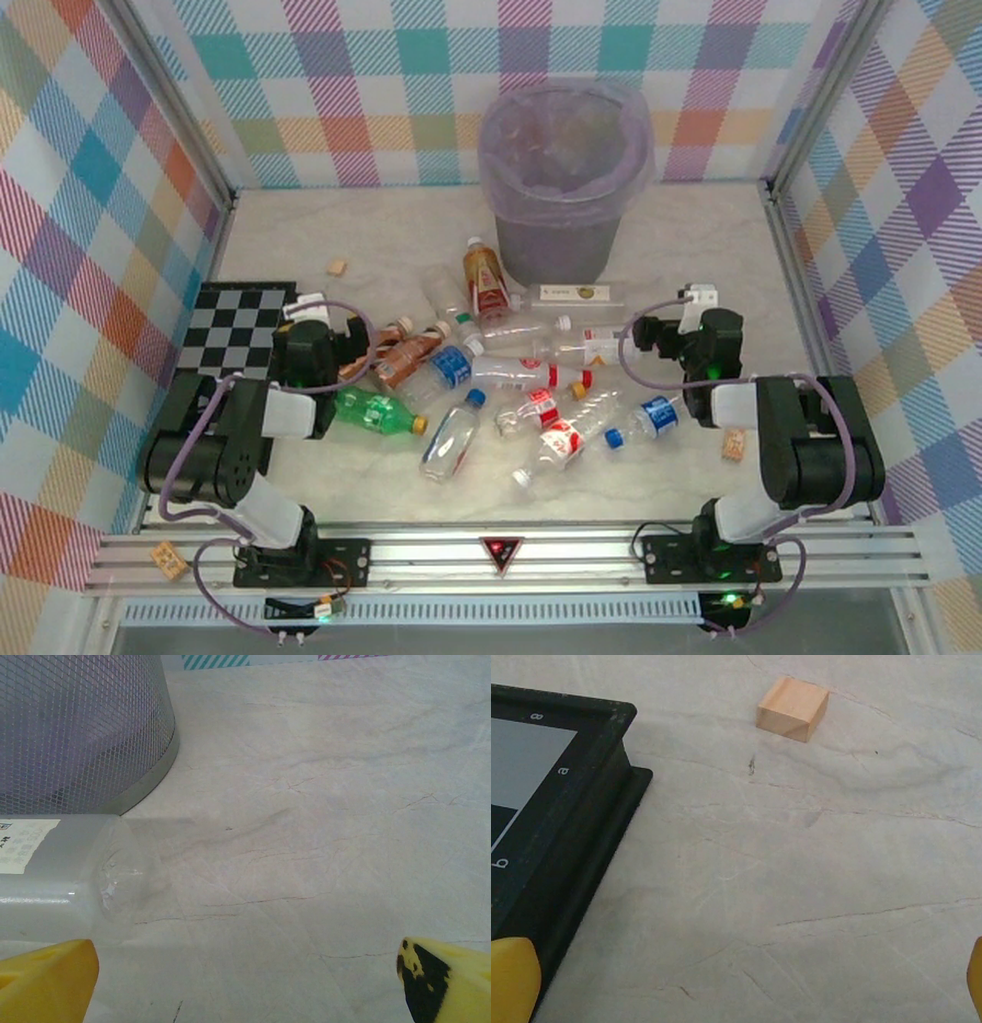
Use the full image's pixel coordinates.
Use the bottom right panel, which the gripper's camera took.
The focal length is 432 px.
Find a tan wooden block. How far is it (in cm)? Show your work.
Pixel: (792, 708)
Edges: (763, 698), (822, 718)
Size in pixels = √((822 − 763)² + (718 − 698)²) = 62 px
Actual size ≈ 3.3 cm
Depth = focal length × actual size ÷ size in pixels = 432 × 3.3 ÷ 62 = 23.0 cm
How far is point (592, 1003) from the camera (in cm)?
14.2
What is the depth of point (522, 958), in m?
0.087
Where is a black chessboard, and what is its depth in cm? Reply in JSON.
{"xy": [504, 810], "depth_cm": 14.3}
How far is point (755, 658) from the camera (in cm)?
27.4
